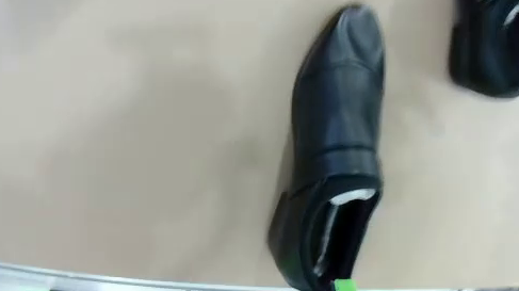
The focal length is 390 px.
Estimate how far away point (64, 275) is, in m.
0.493
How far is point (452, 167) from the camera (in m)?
0.446
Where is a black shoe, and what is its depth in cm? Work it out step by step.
Pixel: (323, 213)
Edge pixels: (294, 143), (378, 157)
Span in pixels = sqrt((378 - 294)**2 + (157 - 143)**2) = 85 px
Physical span ~ 7.5 cm
Depth = focal length * physical span / span in pixels = 390 * 7.5 / 85 = 34.4 cm
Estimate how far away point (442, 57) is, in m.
0.389
